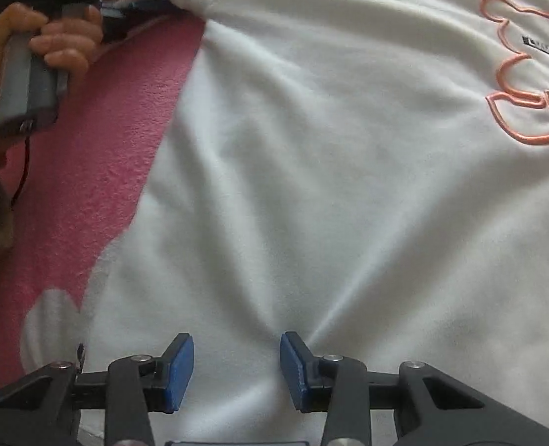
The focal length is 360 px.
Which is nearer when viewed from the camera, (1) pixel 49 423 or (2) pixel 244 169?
(1) pixel 49 423

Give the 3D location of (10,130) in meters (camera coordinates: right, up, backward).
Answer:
(-0.155, 0.059, -0.176)

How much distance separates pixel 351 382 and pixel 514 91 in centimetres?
21.0

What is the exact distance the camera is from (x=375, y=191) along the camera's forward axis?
18.7cm

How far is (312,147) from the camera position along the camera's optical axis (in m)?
0.21

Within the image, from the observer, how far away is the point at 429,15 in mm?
237

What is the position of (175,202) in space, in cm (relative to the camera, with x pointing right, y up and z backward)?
(-5.8, 1.3, -21.4)

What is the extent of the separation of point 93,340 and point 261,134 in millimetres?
157

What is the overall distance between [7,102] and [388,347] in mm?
244

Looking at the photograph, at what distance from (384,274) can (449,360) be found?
0.05 meters

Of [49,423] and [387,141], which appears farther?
[387,141]

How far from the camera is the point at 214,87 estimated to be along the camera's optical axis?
0.25 m

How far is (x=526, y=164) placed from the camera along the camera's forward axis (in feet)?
0.54

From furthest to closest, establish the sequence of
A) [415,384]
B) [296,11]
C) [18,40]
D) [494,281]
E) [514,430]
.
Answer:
[296,11]
[18,40]
[494,281]
[415,384]
[514,430]

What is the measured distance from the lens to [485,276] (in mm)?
151

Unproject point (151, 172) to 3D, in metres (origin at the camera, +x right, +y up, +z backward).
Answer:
(-0.080, 0.034, -0.231)

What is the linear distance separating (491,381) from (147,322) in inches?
6.83

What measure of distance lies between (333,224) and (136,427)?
0.466 feet

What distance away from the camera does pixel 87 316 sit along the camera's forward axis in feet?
0.65

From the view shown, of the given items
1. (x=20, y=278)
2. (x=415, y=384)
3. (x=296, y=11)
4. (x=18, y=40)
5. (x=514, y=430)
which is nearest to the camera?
(x=514, y=430)

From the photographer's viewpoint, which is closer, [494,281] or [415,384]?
[415,384]

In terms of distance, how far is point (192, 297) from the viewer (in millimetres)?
186

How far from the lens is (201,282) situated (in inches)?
7.40
